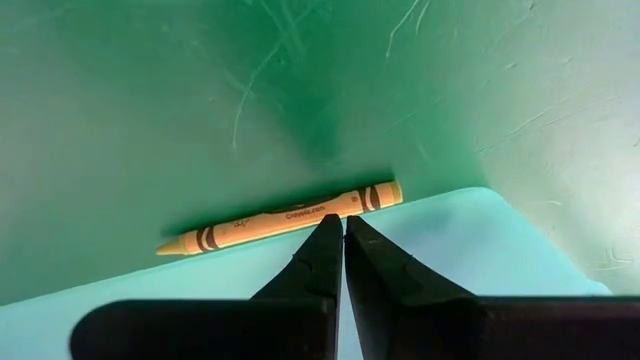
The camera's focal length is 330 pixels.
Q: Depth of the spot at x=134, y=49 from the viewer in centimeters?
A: Around 7.7 centimeters.
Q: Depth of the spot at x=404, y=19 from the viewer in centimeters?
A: Around 8.2 centimeters.
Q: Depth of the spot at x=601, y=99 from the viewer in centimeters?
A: Around 11.1 centimeters.
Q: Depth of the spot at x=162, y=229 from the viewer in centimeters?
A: Around 12.0 centimeters.
